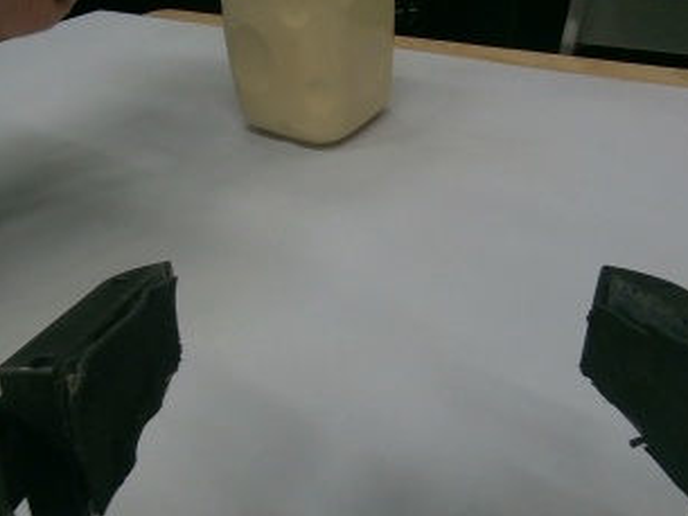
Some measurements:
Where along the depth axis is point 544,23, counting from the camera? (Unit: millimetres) 1545 millimetres
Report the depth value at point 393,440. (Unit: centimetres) 15.5 centimetres
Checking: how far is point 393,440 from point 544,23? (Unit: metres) 1.712 metres
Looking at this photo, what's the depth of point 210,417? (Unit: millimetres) 164 millimetres
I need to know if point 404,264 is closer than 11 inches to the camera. yes
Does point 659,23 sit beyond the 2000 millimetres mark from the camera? no
